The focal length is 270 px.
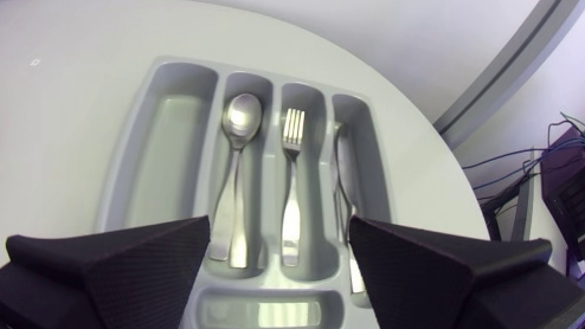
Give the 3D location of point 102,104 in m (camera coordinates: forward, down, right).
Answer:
(0.280, -0.076, -0.246)

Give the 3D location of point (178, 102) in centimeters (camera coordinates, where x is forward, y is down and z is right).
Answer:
(31.5, -7.9, -14.5)

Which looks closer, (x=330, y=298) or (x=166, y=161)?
(x=330, y=298)

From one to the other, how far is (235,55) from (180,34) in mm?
108

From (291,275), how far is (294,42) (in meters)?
0.408

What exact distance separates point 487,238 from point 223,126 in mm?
468

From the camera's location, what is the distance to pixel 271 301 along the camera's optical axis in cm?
22.5

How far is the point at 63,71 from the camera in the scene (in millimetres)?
281

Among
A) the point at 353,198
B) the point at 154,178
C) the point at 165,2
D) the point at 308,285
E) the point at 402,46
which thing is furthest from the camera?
the point at 402,46

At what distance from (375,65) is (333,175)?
43.3cm

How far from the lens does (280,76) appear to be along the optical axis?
31.5 cm

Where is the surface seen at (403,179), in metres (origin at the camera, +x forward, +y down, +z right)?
(0.375, 0.023, 0.164)

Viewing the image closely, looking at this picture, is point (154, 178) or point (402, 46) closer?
point (154, 178)

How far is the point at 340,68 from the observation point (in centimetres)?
47.3

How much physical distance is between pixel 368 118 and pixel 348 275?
0.652ft

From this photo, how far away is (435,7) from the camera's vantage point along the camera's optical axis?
470 millimetres

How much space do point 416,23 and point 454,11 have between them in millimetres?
104

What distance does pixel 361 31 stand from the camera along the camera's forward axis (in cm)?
55.0

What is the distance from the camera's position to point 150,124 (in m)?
0.280

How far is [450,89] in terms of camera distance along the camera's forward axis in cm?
66.8

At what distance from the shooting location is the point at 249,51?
419 mm

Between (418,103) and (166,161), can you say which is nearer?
(166,161)

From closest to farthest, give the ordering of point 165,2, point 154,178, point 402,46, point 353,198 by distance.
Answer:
point 154,178 → point 353,198 → point 165,2 → point 402,46
